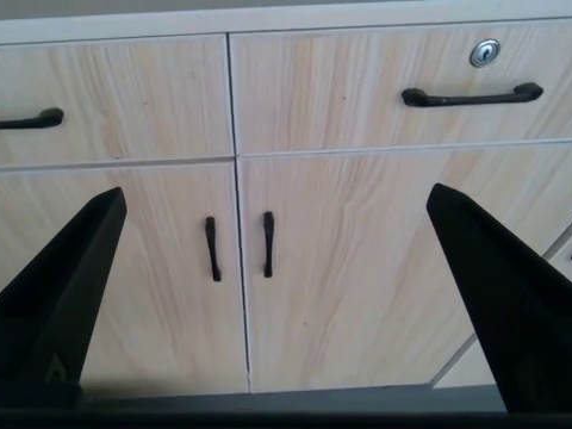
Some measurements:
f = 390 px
Does the cabinet doors at pixel 228,274 sit beyond the 90 centimetres mark from the camera?
no

Which of the surface at 162,74 and the surface at 353,117 is at the front, depth-wise? Tell me briefly.
The surface at 162,74 is nearer.

How far is the cabinet doors at pixel 228,274 away from the surface at 353,117? Tell me briefly.
Roughly 32.3 centimetres in a straight line.

